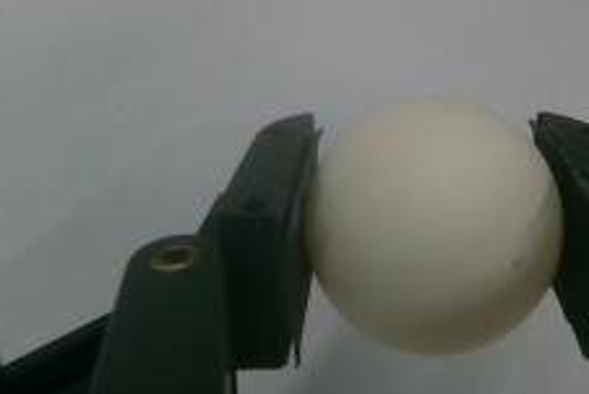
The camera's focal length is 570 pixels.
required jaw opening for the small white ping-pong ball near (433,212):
0.034m
